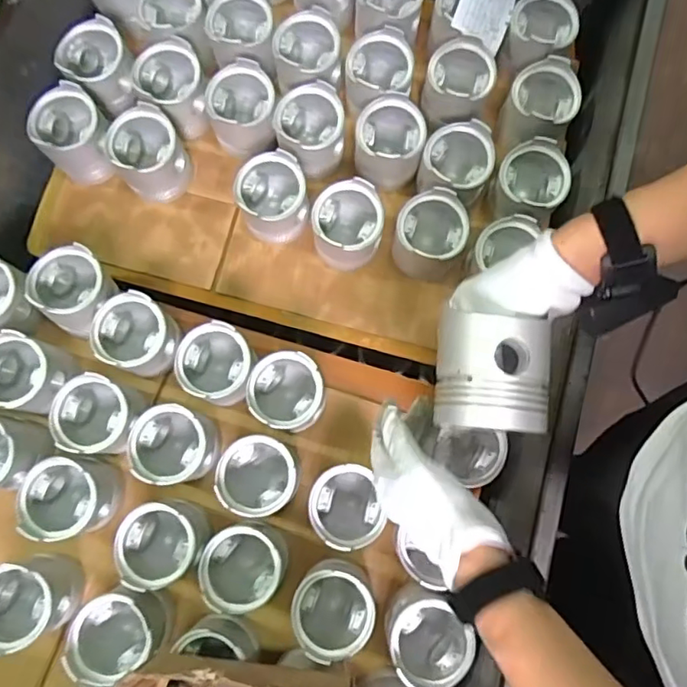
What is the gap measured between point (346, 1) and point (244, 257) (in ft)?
1.182

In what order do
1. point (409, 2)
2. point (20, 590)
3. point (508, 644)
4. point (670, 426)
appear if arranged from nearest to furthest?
point (508, 644) < point (670, 426) < point (20, 590) < point (409, 2)

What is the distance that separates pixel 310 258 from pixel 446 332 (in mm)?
336

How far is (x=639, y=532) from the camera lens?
0.390m

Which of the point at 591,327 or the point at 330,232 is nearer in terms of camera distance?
the point at 591,327

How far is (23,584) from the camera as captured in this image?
0.626m

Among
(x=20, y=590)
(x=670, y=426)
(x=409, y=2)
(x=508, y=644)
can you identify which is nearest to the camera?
(x=508, y=644)

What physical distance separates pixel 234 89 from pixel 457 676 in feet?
2.362

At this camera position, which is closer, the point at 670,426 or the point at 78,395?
the point at 670,426

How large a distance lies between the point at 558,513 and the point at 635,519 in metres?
0.128

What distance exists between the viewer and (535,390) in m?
0.413

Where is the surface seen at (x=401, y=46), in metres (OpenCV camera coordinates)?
(0.071, -0.367, 0.702)

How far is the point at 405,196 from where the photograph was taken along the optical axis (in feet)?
2.441

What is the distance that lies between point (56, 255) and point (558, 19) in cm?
68.5

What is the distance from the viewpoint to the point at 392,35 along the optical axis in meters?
0.694

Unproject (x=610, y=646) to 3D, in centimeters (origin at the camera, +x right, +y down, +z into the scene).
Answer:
(25.0, 28.5, 53.3)

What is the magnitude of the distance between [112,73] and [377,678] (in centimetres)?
76.2

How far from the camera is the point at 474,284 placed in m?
0.454

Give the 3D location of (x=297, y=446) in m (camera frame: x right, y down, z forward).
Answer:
(-0.056, 0.125, 0.691)

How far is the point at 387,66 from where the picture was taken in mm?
734

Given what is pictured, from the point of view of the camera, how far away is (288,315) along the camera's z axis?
2.402 feet

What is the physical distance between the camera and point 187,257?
28.96 inches

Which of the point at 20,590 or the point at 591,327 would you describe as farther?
the point at 20,590
